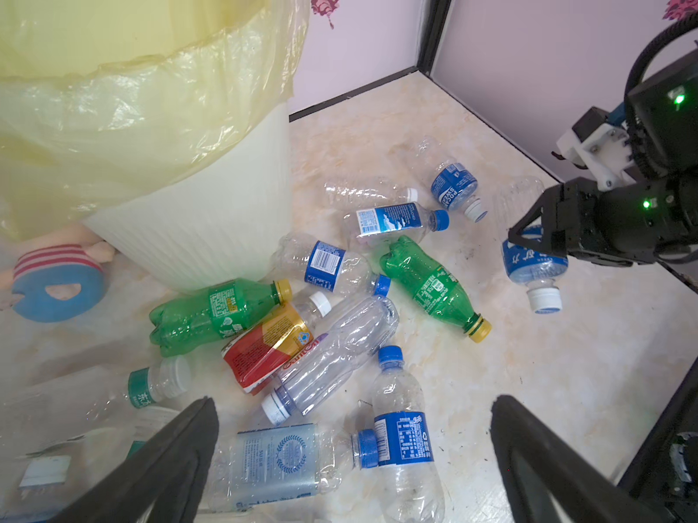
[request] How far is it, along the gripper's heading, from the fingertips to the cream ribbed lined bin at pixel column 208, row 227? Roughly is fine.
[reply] Moving straight along its axis, the tool tip reaches the level of the cream ribbed lined bin at pixel column 208, row 227 after 20 cm.
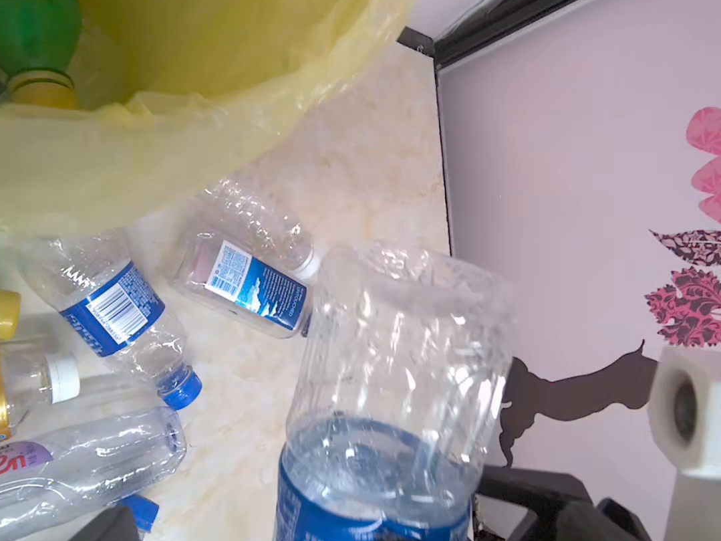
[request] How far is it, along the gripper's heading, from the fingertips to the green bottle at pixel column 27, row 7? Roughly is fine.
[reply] Moving straight along its axis, the tool tip reaches the level of the green bottle at pixel column 27, row 7 after 21 cm.
